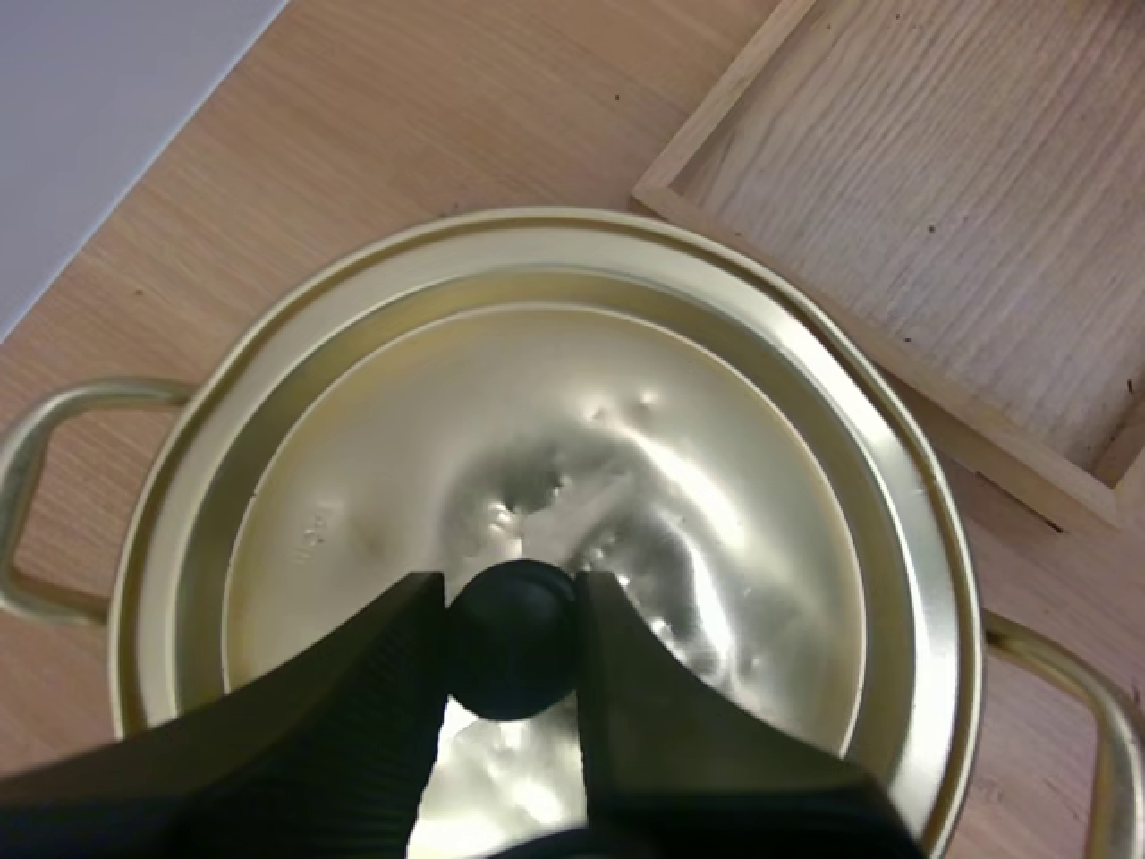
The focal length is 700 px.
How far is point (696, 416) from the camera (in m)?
0.142
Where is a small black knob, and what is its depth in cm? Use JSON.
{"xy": [510, 641], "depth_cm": 11.9}
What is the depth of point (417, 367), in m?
0.147
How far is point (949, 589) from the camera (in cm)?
13.3
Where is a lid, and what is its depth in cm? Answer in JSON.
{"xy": [537, 432], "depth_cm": 14.5}
